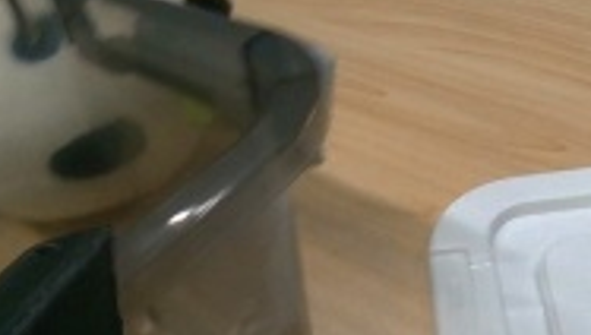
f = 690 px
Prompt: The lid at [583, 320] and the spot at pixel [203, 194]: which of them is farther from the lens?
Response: The lid at [583, 320]

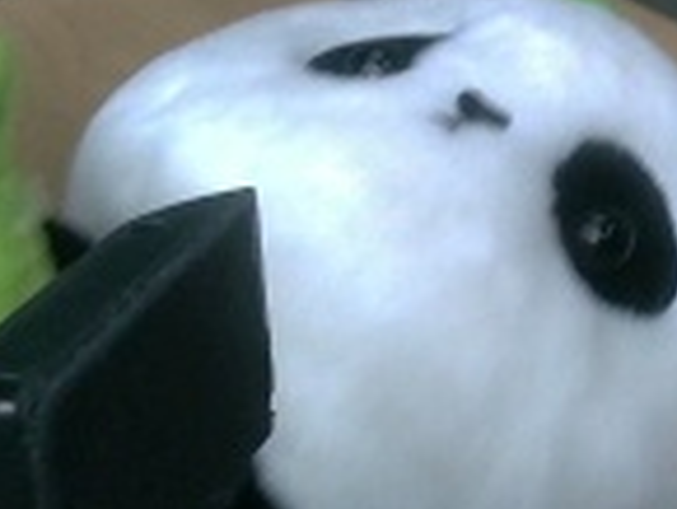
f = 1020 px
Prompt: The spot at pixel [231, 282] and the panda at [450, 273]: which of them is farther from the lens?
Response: The panda at [450, 273]

